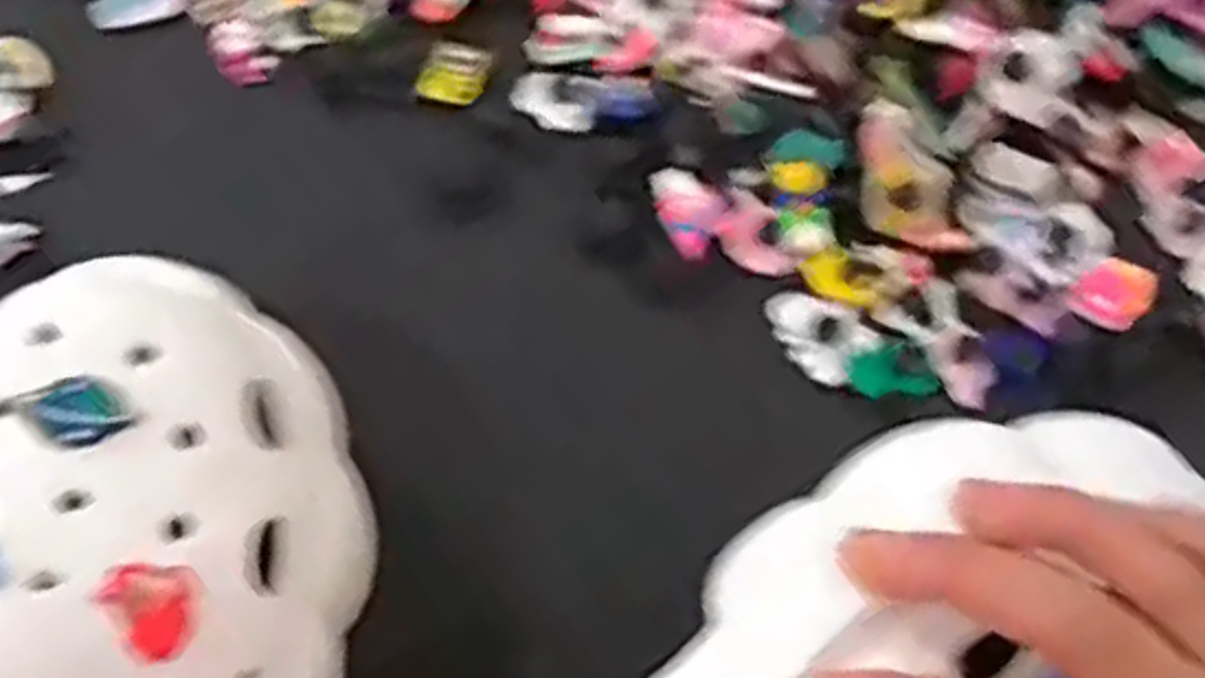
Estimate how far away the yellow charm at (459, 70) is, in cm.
48.1
